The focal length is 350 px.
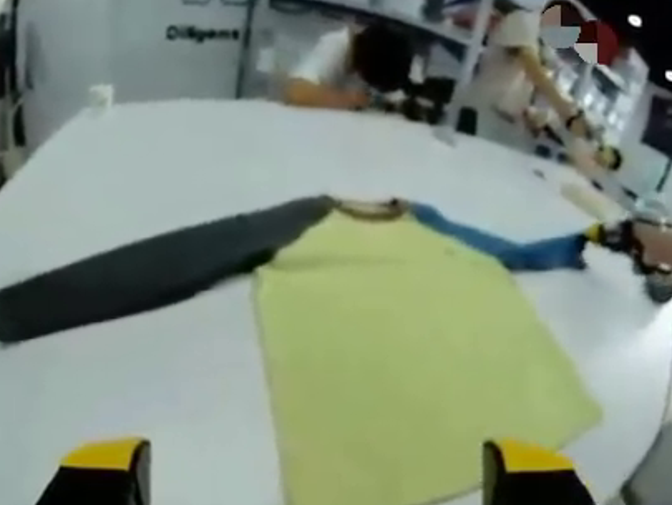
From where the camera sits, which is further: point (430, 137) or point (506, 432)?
point (430, 137)

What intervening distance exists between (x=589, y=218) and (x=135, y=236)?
136.2cm

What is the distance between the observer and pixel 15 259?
0.288m

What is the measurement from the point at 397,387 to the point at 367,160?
22.39 inches

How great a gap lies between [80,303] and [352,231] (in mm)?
345

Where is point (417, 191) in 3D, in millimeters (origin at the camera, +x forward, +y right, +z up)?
(683, 161, 122)

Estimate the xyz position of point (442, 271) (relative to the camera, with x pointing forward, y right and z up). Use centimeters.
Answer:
(45.6, 14.2, -2.3)

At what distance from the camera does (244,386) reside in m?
0.259

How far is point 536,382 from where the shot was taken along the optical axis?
0.333 m

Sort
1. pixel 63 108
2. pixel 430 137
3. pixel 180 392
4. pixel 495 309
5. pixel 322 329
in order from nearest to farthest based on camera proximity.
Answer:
pixel 180 392, pixel 322 329, pixel 495 309, pixel 430 137, pixel 63 108

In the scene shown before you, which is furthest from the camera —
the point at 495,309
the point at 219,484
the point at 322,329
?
the point at 495,309

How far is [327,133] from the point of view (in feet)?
2.818

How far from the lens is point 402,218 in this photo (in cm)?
54.6

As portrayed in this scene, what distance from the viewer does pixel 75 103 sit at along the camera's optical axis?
187.1cm

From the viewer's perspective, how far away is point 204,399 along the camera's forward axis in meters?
0.240

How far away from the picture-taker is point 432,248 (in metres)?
0.498

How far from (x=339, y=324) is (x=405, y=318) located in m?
0.077

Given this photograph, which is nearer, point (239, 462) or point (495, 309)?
point (239, 462)

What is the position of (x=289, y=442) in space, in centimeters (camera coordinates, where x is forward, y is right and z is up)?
(22.7, -3.3, -13.6)

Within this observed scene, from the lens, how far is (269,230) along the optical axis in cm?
43.2

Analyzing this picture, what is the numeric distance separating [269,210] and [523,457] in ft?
1.423

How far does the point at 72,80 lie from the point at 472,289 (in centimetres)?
274.5

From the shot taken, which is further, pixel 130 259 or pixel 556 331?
pixel 556 331
